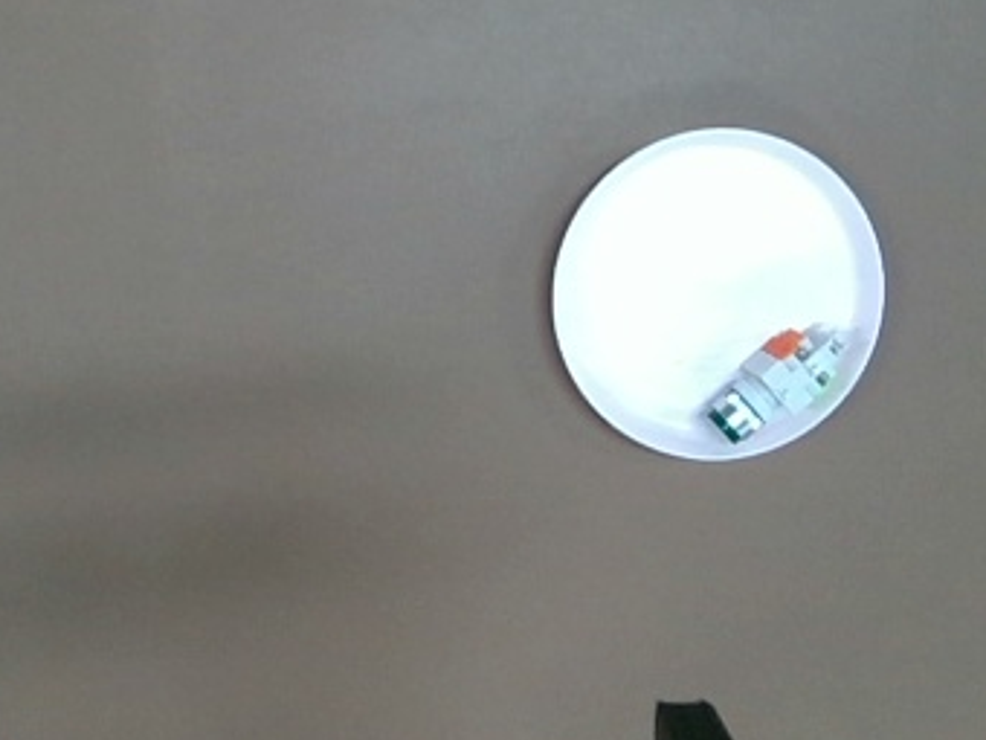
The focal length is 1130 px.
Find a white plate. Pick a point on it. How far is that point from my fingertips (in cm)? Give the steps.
Where the fingertips would meet: pixel (324, 726), depth ≈ 16.4 cm
White plate: pixel (723, 239), depth ≈ 63.1 cm
Forward = object depth - fingertip depth = 63.1 - 16.4 = 46.7 cm
Right of the fingertips ≈ 19.4 cm
Down from the fingertips ≈ -10.4 cm
Straight-line distance = √(forward² + right² + down²) = √(46.7² + 19.4² + (-10.4)²) = 51.6 cm
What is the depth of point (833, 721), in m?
0.668
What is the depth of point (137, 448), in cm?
65.0
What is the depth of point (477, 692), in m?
0.667
